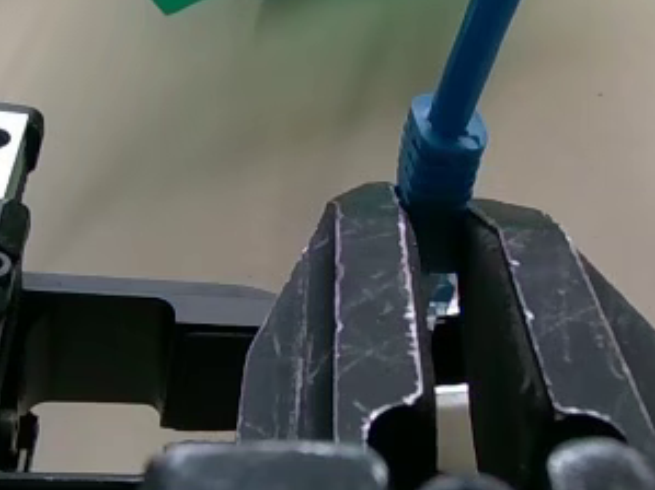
Between point (x=82, y=206) and point (x=612, y=33), the greater distance from the camera belongs to point (x=82, y=206).
Of point (x=253, y=110) and point (x=599, y=311), the one with the larger depth is point (x=253, y=110).
Out of point (x=465, y=289) and point (x=599, y=169), the one further from the camera is point (x=599, y=169).
The real-world distance between point (x=82, y=206) and point (x=542, y=92) is approximately five inches.
In this image, the depth of point (x=542, y=92) is roughly seven inches.
Measured in 3D, the distance from point (x=465, y=289) to point (x=599, y=169) is three inches.
